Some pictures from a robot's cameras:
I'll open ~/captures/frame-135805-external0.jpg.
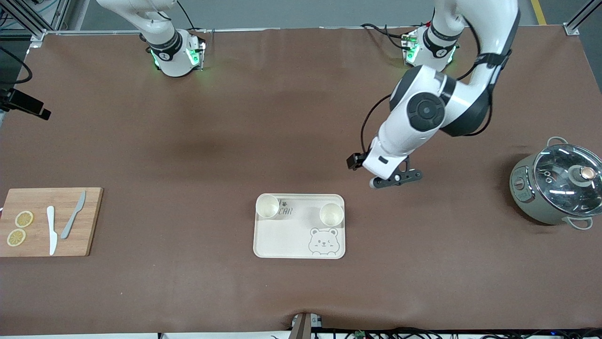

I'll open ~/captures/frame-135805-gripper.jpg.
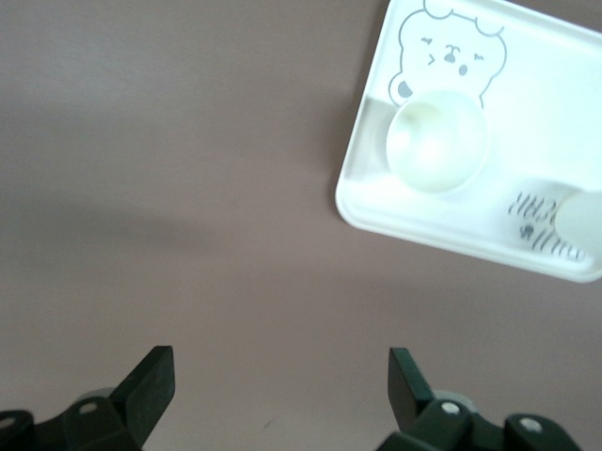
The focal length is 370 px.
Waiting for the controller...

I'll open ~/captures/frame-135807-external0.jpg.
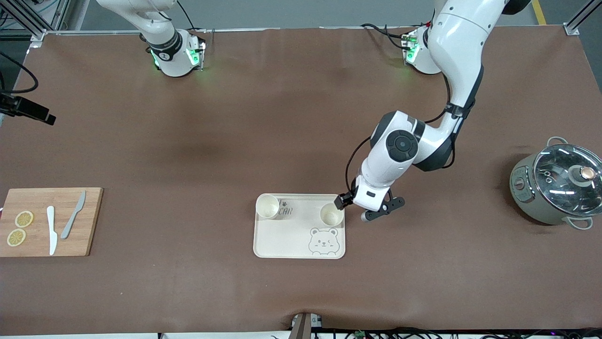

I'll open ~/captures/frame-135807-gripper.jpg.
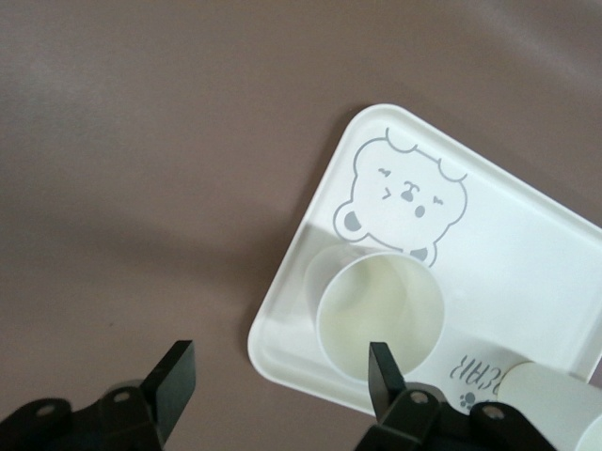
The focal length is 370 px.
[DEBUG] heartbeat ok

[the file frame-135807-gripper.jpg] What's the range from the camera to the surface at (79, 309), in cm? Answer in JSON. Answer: {"estimate_cm": 24.7}
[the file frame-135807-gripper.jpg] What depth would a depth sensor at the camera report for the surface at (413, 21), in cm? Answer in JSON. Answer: {"estimate_cm": 26.9}
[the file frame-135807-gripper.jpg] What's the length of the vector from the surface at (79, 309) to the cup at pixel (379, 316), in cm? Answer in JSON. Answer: {"estimate_cm": 20.8}
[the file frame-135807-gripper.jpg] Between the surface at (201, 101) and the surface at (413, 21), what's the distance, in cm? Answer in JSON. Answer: {"estimate_cm": 16.7}
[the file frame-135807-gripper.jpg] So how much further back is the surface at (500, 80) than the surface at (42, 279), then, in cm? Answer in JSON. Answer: {"estimate_cm": 4.9}
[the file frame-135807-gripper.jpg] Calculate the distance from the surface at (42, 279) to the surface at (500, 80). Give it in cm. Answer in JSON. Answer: {"estimate_cm": 36.8}
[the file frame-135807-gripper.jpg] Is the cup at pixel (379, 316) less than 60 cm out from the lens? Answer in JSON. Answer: {"estimate": true}
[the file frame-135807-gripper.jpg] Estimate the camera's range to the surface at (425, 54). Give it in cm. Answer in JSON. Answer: {"estimate_cm": 27.4}
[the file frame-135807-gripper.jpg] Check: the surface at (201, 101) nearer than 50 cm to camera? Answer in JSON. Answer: {"estimate": true}
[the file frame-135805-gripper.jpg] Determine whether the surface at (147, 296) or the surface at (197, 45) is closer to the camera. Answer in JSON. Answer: {"estimate": "surface at (197, 45)"}
